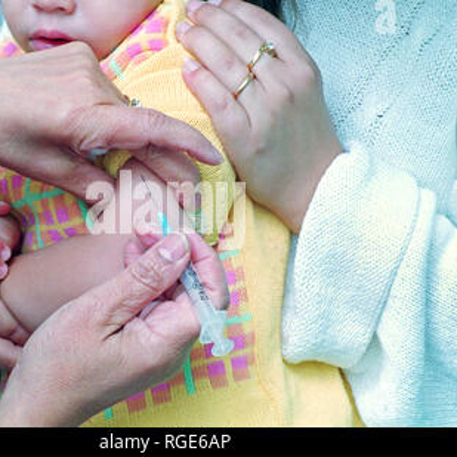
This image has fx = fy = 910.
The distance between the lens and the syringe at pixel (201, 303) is 48.8 centimeters.
